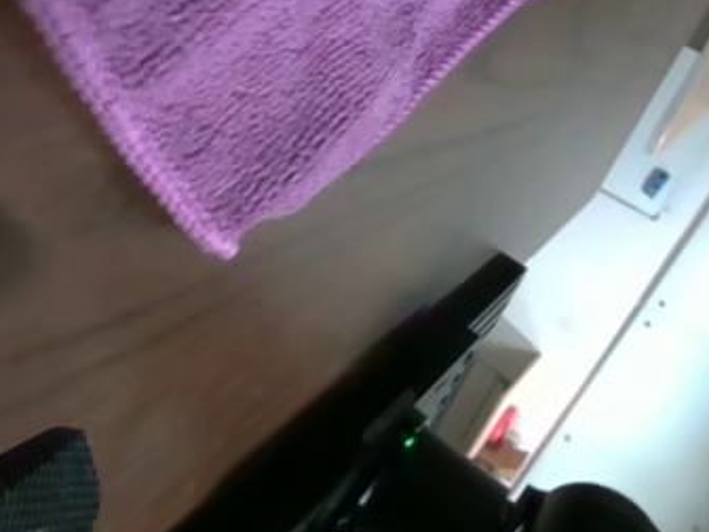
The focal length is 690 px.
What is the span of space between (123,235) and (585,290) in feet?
12.49

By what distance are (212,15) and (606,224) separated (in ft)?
12.20

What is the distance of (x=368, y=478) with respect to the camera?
32.0 centimetres

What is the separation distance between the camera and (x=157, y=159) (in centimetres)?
11.5

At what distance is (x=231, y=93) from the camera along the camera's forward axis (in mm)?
124

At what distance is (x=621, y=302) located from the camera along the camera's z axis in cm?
363.9

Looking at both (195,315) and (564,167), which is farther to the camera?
(564,167)

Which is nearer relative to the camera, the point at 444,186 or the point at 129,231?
the point at 129,231

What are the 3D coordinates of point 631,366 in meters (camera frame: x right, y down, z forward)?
(1.532, 0.552, 3.714)

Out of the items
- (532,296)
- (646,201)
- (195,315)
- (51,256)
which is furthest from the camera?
(532,296)

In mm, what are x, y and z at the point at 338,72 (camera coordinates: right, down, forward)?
(-3, -40, 141)

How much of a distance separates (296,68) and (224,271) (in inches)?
2.19

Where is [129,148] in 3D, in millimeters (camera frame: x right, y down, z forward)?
(-35, -18, 109)

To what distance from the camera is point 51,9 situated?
8.3 centimetres

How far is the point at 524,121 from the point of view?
321 mm

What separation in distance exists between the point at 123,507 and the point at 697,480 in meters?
4.21

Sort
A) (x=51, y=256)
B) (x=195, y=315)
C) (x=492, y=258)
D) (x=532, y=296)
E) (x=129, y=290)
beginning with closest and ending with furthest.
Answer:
(x=51, y=256)
(x=129, y=290)
(x=195, y=315)
(x=492, y=258)
(x=532, y=296)

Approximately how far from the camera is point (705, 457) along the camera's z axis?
368.8cm

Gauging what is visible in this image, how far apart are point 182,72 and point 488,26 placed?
0.10 metres

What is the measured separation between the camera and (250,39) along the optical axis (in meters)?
0.12

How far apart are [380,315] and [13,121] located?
0.23 m

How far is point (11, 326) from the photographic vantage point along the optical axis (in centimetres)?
11.9

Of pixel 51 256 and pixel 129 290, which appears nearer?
pixel 51 256
